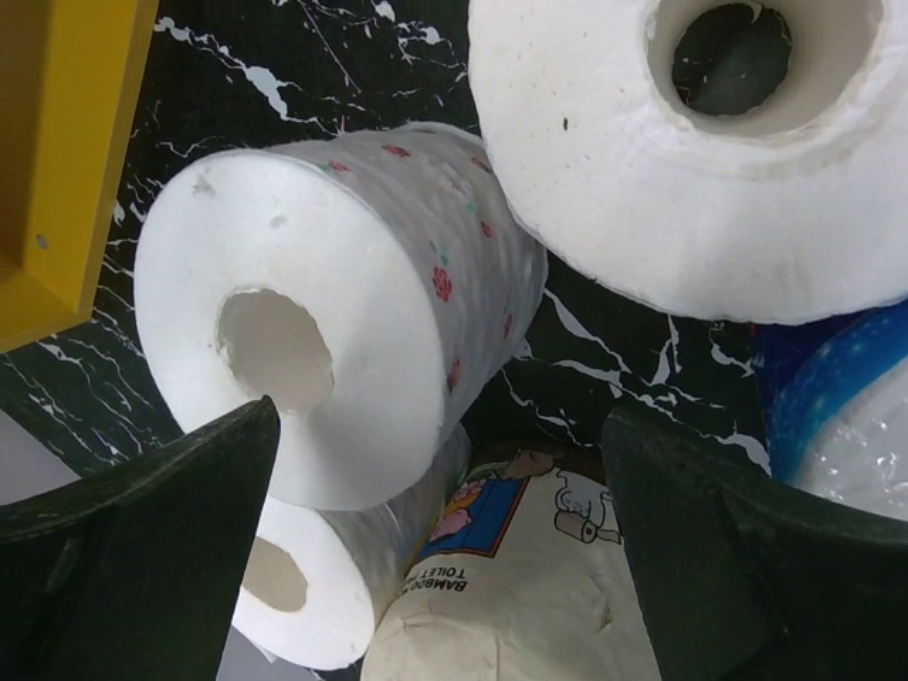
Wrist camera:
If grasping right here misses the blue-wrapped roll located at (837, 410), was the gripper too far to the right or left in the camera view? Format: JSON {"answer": "left"}
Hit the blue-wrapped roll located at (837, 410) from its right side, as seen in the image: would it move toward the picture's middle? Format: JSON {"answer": "yes"}
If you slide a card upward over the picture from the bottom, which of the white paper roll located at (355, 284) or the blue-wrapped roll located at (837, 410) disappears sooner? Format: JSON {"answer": "the blue-wrapped roll"}
